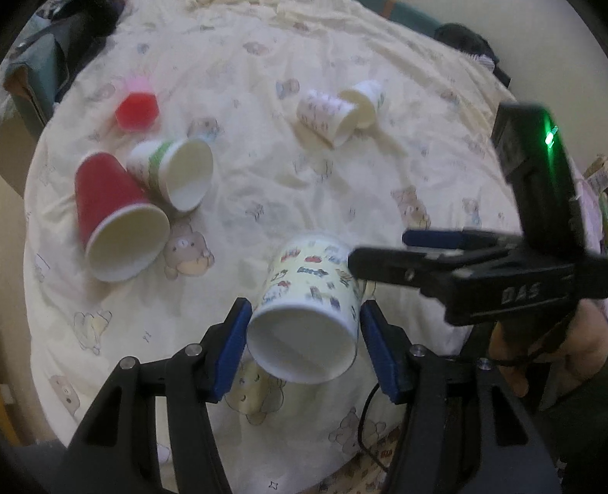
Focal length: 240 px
[INFO] range pixel (x=273, y=208) to the cartoon cup @ (x=308, y=308): 17.7 centimetres.
[INFO] pixel (x=283, y=111) → pixel (x=162, y=163) length: 21.2 centimetres.
[INFO] estimated depth of pixel (x=296, y=68): 35.6 centimetres.
[INFO] measured depth of the cartoon cup @ (x=308, y=308): 9.2 centimetres.
[INFO] depth excess of pixel (x=162, y=163) over pixel (x=397, y=376): 10.6 centimetres.
